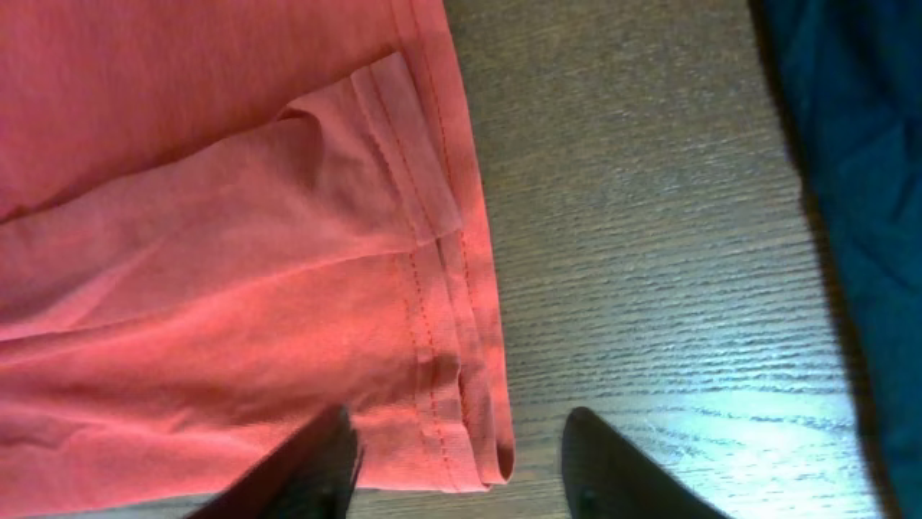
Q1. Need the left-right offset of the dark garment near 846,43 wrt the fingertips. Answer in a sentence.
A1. Taken left-right from the claw, the dark garment near 846,43 is located 9.5cm to the right.

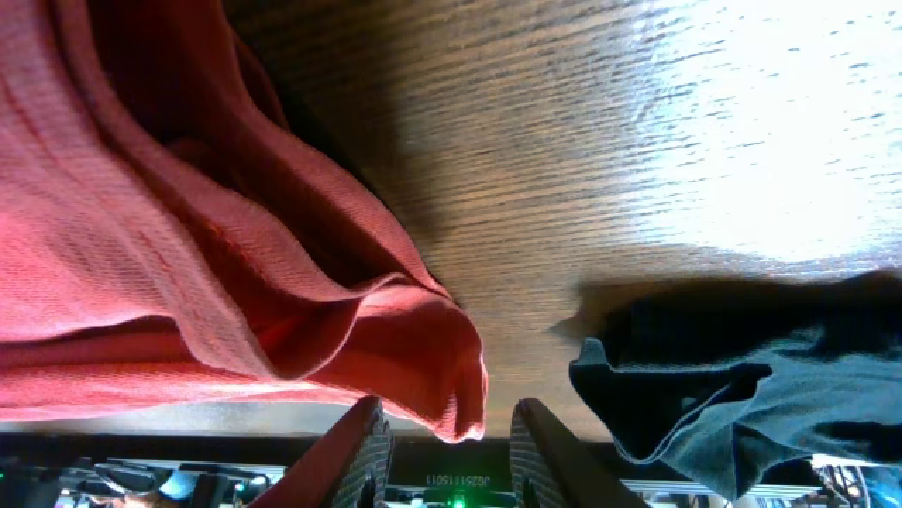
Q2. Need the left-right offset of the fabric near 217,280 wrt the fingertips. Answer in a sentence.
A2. Taken left-right from the claw, the fabric near 217,280 is located 3.1cm to the left.

